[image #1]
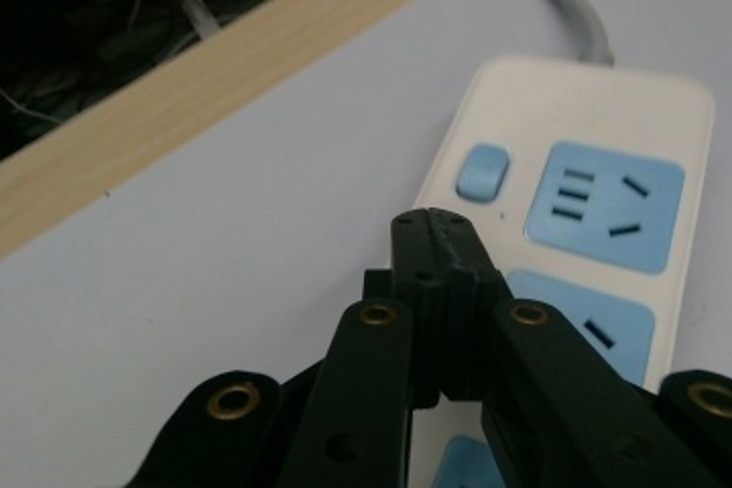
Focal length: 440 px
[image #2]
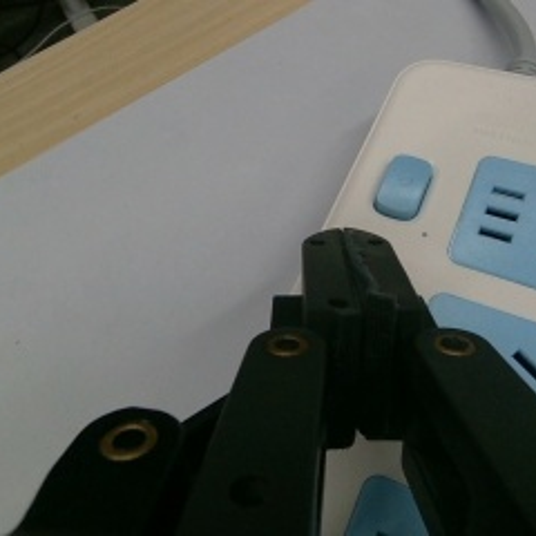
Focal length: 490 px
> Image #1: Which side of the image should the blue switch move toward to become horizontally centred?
left
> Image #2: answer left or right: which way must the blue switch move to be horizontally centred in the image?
left
